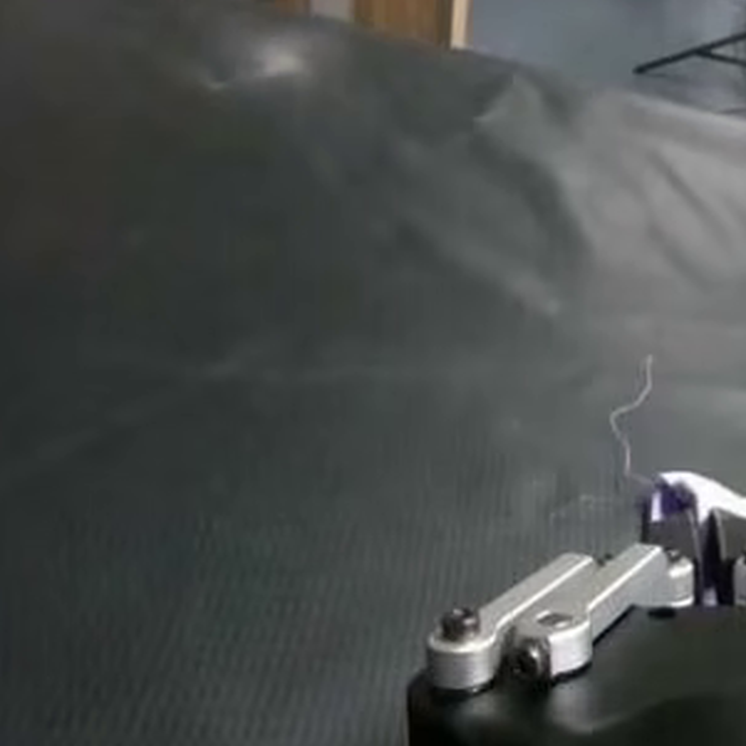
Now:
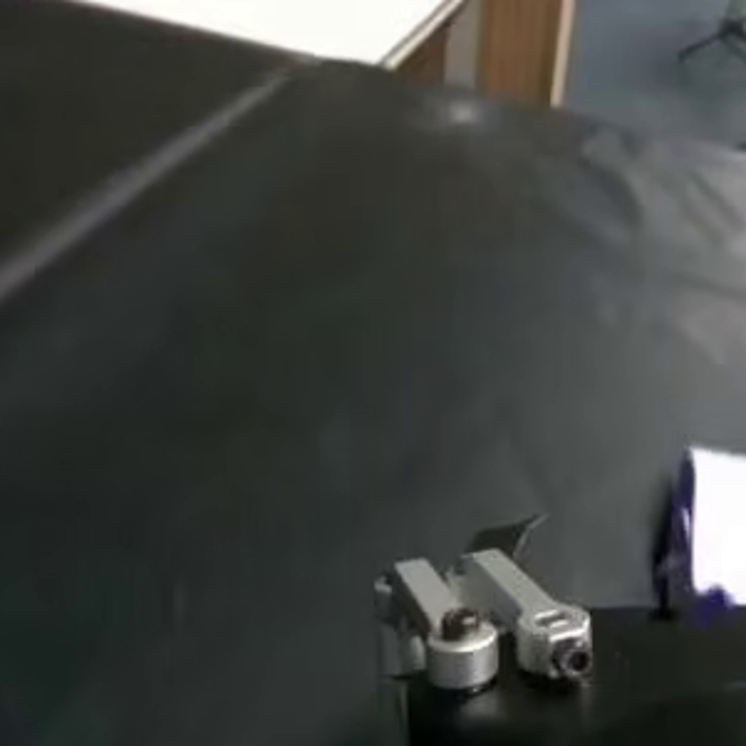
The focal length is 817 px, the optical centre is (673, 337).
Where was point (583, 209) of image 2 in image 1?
[482, 236]
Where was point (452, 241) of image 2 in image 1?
[231, 329]
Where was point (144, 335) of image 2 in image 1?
out of view
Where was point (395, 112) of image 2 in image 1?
[167, 52]
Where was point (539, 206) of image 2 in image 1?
[403, 236]
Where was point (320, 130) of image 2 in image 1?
[5, 94]
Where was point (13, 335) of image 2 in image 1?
out of view
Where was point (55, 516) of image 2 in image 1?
out of view
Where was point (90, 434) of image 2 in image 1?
out of view
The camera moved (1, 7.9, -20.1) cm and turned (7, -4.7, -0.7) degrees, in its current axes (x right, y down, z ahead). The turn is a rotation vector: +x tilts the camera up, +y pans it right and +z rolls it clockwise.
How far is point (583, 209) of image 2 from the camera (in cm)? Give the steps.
Match in image 1: (482, 236)
Lens distortion: small
Corrected for the turn = (482, 236) rotated by (-7, 4.7, 0.7) degrees = (553, 335)
Disparity in y = 335 - 209 = 126 px
Pixels from centre = 335 - 337 = -2 px
Depth = (focal length * move down - pixels from centre * move ahead) / disparity = (817 * 7.9 - (-2) * (-20.1)) / 126 = (6454.3 - 40.2) / 126 = 6414.1 / 126 = 50.9 cm
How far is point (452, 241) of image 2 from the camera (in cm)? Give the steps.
Match in image 1: (231, 329)
Lens distortion: small
Corrected for the turn = (231, 329) rotated by (-7, 4.7, 0.7) degrees = (311, 423)
Disparity in y = 423 - 241 = 182 px
Pixels from centre = 423 - 337 = 86 px
Depth = (focal length * move down - pixels from centre * move ahead) / disparity = (817 * 7.9 - 86 * (-20.1)) / 182 = (6454.3 - (-1728.6)) / 182 = 8182.9 / 182 = 45.0 cm
